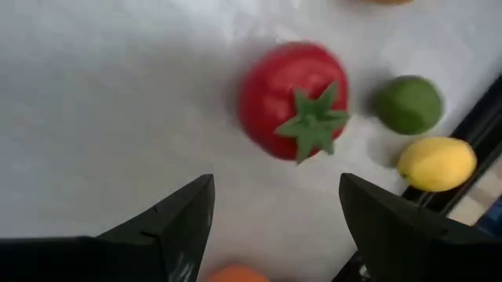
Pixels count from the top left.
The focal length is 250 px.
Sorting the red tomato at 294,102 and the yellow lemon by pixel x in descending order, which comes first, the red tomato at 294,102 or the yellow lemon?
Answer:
the yellow lemon
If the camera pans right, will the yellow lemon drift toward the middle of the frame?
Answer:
yes
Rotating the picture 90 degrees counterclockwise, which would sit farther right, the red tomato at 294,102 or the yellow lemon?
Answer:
the yellow lemon
